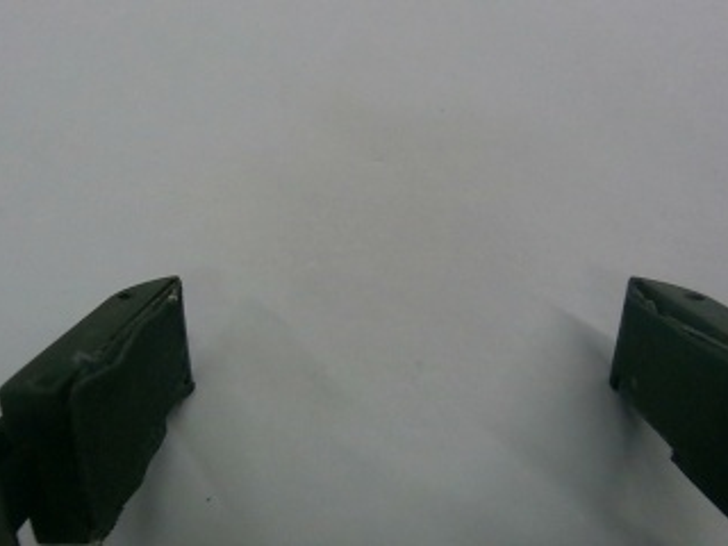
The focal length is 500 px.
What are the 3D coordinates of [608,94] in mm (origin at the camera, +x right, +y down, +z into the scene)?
(69, -50, 139)

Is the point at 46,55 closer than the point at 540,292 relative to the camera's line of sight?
No

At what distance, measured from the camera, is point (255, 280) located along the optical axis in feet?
0.365

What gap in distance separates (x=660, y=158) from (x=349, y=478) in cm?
11.1

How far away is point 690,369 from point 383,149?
85 millimetres

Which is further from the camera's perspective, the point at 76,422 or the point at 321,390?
the point at 321,390

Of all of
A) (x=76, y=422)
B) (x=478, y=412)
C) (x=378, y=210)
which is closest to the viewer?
(x=76, y=422)

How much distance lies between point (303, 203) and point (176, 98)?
0.052 metres

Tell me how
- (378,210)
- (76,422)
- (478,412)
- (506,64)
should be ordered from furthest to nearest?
(506,64) → (378,210) → (478,412) → (76,422)

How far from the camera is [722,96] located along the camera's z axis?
0.140 metres

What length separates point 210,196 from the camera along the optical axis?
0.399 feet

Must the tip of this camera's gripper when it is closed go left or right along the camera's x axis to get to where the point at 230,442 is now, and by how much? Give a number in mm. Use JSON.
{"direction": "left", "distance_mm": 33}

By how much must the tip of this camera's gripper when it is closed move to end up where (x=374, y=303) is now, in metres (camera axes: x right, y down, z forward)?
(-0.005, 0.000, -0.004)

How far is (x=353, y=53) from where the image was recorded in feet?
0.479

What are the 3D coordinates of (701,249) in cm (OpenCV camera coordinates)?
(7.9, -0.6, 11.6)

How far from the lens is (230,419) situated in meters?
0.097

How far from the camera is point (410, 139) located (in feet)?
0.428

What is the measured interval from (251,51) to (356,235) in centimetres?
7.2

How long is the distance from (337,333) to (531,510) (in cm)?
5.0

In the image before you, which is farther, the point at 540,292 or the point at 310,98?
the point at 310,98

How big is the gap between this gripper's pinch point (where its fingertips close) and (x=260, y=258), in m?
0.033

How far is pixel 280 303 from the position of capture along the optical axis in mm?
108

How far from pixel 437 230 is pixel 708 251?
6.4cm

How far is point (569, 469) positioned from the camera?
94 mm

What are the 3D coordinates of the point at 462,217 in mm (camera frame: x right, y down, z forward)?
(24, -13, 119)

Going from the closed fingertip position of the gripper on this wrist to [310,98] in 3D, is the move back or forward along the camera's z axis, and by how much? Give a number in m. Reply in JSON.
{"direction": "forward", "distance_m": 0.025}

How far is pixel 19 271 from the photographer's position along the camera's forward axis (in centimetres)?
11.2
